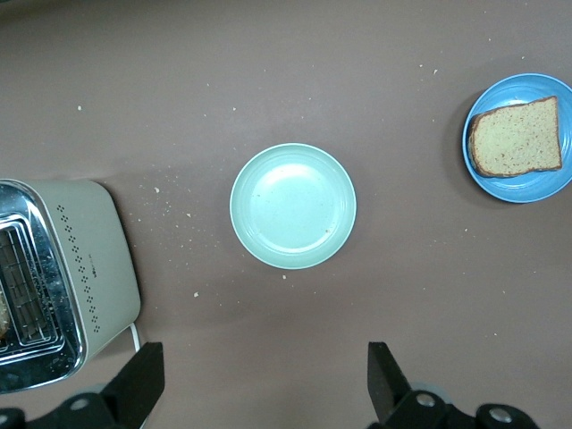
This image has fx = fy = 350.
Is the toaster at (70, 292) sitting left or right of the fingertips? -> Left.
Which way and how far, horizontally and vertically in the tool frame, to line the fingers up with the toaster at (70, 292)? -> Left: 24.4 centimetres; down: 4.4 centimetres.
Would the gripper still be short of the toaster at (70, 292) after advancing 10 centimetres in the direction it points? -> Yep.
